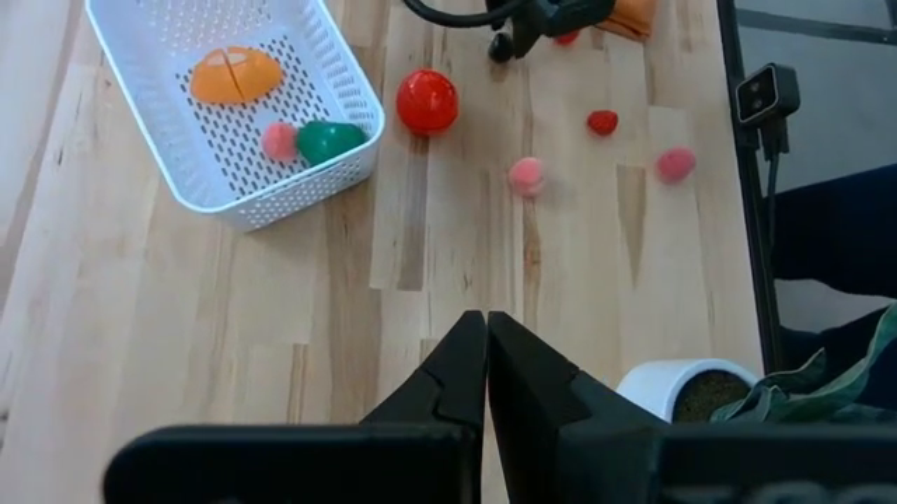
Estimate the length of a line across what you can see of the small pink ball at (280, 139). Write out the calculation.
True span ≈ 3.2 cm
Endpoints: (280, 122), (280, 161)
Apparent span = 161 − 122 = 39 px
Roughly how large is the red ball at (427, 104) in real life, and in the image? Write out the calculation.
True span ≈ 5.6 cm
Endpoints: (427, 69), (427, 136)
Apparent span = 136 − 69 = 67 px
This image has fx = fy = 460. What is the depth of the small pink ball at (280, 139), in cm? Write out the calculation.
Depth = focal length × true span ÷ apparent span = 460 × 3.2 ÷ 39 = 37.7 cm
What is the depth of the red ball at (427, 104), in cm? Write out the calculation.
Depth = focal length × true span ÷ apparent span = 460 × 5.6 ÷ 67 = 38.4 cm
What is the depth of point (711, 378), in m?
0.317
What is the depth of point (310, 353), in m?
0.360
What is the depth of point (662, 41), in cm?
48.2
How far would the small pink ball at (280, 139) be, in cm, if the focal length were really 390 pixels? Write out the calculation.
Depth = focal length × true span ÷ apparent span = 390 × 3.2 ÷ 39 = 32.0 cm
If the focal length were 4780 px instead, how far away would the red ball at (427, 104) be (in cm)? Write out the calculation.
Depth = focal length × true span ÷ apparent span = 4780 × 5.6 ÷ 67 = 399.5 cm
